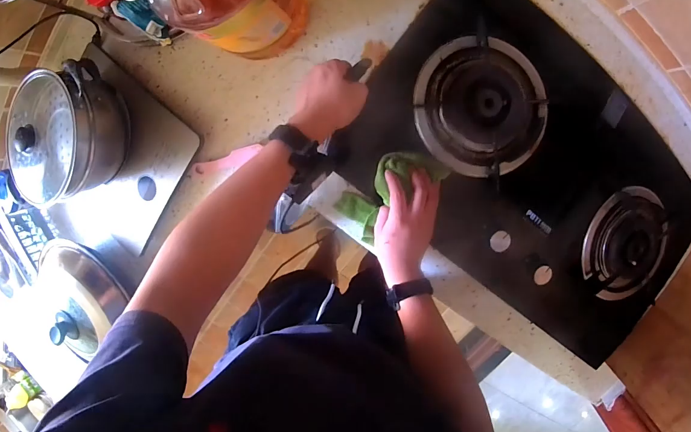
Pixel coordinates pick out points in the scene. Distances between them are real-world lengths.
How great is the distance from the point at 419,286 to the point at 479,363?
1112 mm

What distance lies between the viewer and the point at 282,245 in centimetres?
139.8

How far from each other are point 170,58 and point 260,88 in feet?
0.627

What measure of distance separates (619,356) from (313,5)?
0.922m

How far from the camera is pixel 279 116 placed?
58.4cm

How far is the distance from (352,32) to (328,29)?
0.126 feet

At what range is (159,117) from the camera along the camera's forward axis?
544mm

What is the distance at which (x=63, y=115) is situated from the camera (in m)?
0.469

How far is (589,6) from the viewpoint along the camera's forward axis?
461 millimetres

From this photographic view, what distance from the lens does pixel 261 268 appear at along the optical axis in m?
1.416

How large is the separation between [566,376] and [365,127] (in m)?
0.820

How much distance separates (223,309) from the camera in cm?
147.9

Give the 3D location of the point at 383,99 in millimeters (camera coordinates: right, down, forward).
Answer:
(104, -316, 970)

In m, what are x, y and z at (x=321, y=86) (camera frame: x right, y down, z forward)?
(-0.029, -0.157, 0.433)

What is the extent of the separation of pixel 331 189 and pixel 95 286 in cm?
46.9

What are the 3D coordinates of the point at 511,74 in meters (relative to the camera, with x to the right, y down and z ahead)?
(0.252, -0.207, 0.490)

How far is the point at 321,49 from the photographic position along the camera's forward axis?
0.549 m

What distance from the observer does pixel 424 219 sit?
0.539m
